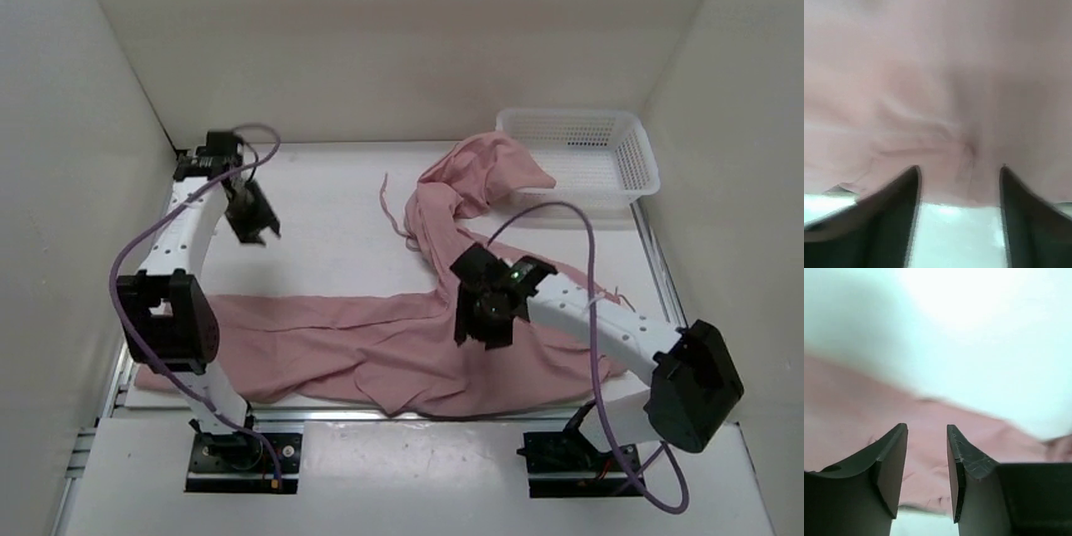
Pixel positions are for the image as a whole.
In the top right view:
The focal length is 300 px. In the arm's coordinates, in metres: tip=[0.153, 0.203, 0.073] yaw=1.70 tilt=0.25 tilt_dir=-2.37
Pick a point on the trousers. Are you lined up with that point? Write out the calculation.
Trousers: at (1033, 65)
Where the gripper would land: (979, 98)
Error right in the image ~ 0.033 m
Error up in the image ~ 0.027 m
Image right, in the arm's axes = (cos(yaw), sin(yaw)) = (cos(1.70), sin(1.70)) = (-0.129, 0.992)
Image up, in the arm's axes = (-sin(yaw), cos(yaw)) = (-0.992, -0.129)
Move = error right * image right + error up * image up = 0.033 * (-0.129, 0.992) + 0.027 * (-0.992, -0.129) = (-0.031, 0.029) m
Target = tip + move = (0.153, 0.203) + (-0.031, 0.029) = (0.122, 0.232) m
Distance to move = sqrt((-0.031)**2 + 0.029**2) = 0.042 m
Lined up (within 0.02 m)? 0.042 >= 0.02, so no
